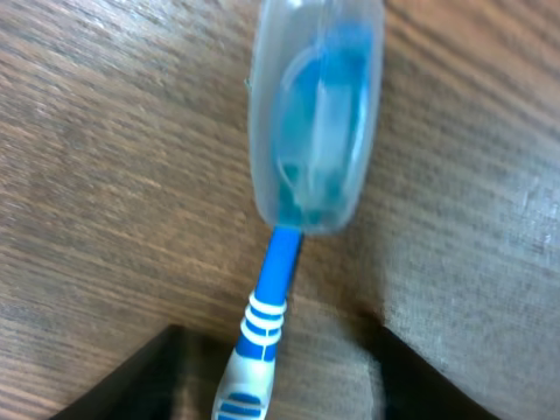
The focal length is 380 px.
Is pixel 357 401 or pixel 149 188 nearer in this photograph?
pixel 149 188

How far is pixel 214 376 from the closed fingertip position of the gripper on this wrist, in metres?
0.021

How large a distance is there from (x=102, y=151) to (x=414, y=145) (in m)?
0.063

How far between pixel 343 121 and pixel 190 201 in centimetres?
3.6

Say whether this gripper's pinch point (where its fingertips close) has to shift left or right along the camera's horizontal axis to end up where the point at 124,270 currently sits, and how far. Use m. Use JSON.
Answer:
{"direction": "left", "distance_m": 0.035}

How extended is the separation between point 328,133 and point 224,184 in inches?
1.01

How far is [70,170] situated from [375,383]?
0.078 metres

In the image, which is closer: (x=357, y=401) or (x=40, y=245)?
(x=40, y=245)

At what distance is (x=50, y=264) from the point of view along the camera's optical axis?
87mm

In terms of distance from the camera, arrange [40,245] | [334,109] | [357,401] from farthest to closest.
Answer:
[357,401] > [40,245] > [334,109]

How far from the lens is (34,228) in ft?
0.274

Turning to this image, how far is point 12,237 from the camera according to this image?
8.4cm

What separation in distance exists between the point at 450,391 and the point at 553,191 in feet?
0.159

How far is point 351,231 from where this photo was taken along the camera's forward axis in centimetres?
8.4

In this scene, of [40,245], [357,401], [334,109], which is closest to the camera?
[334,109]

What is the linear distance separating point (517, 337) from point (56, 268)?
0.115 m

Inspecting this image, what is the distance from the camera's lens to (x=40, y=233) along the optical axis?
84 millimetres

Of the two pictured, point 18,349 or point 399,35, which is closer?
point 399,35

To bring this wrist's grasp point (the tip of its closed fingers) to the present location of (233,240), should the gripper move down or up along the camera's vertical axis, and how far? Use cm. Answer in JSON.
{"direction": "up", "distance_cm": 2.7}

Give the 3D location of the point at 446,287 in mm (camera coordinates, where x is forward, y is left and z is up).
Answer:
(90, -40, -19)

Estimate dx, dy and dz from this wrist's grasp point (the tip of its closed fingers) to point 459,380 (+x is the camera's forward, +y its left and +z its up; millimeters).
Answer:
(8, -50, -13)

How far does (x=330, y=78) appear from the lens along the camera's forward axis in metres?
0.063

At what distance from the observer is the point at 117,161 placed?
0.253ft

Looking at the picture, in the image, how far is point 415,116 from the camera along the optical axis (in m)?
0.074

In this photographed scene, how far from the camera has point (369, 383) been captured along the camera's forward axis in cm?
10.3

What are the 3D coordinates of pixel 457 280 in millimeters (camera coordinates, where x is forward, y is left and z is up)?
(89, -42, -17)

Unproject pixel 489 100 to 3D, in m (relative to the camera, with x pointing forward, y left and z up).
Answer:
(0.072, -0.040, 0.021)
